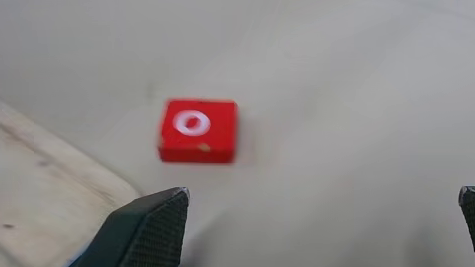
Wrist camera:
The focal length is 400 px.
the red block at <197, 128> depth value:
16 cm
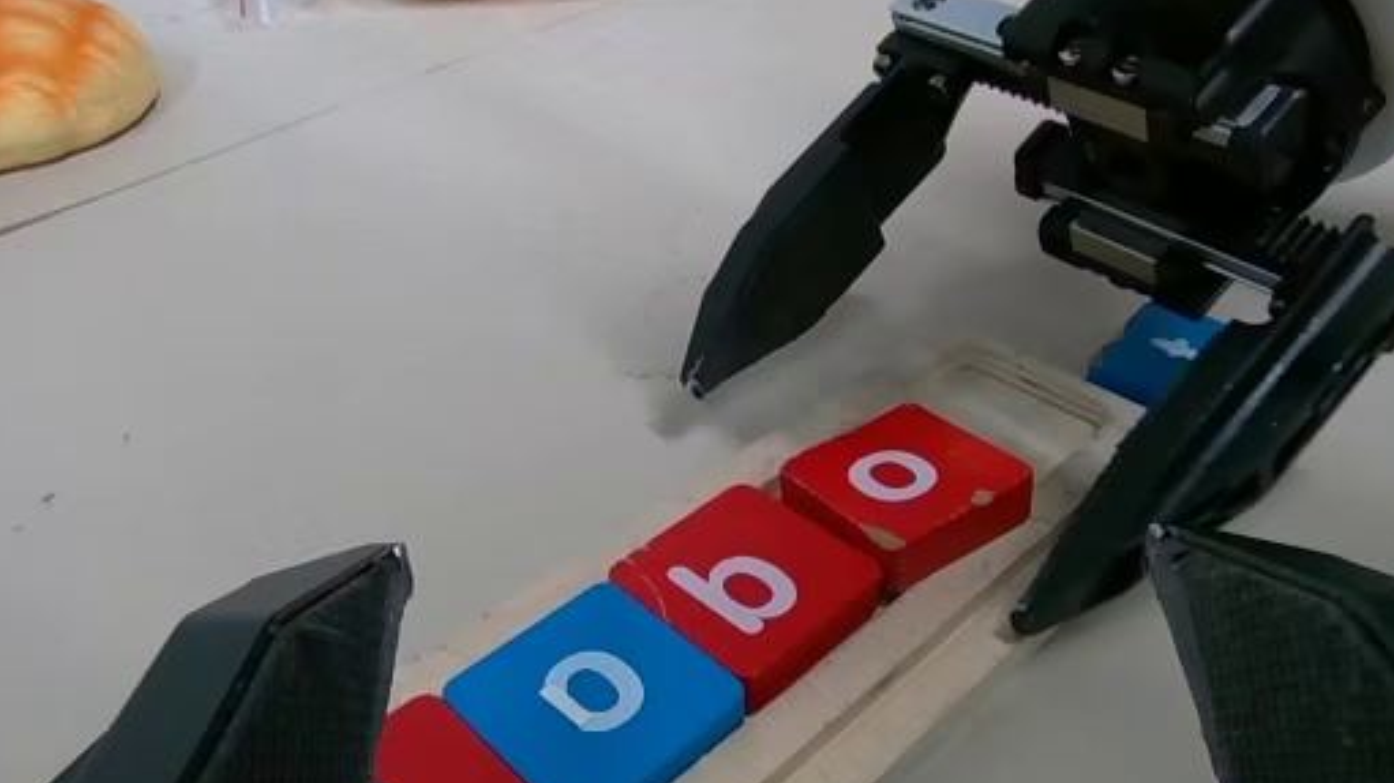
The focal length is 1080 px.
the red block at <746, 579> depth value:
16 cm
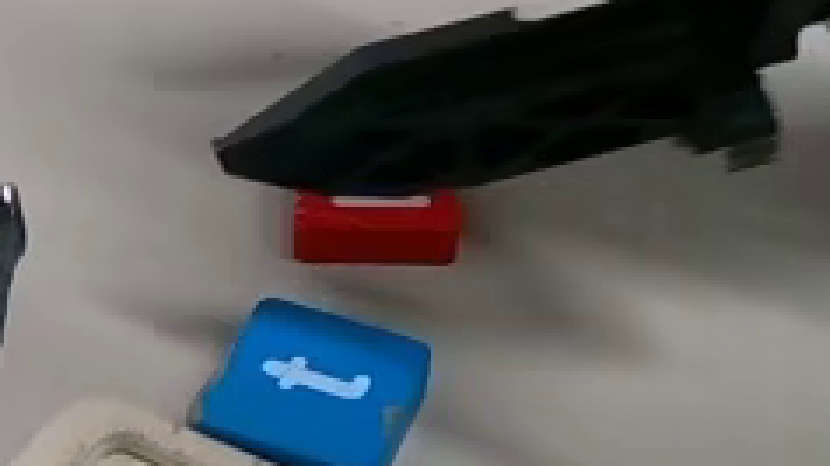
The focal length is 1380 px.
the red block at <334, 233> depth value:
24 cm
